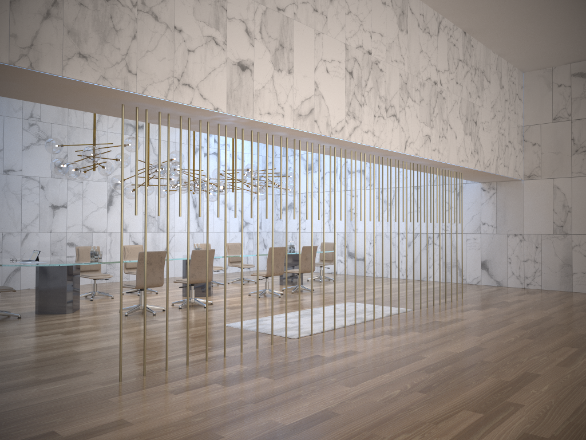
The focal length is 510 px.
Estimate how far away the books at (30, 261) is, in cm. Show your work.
Endpoints: (20, 261), (38, 261)
Actual size ≈ 26.6 cm
Size in pixels = 38 − 20 = 18 px
Depth = focal length × actual size ÷ size in pixels = 510 × 26.6 ÷ 18 = 753.7 cm
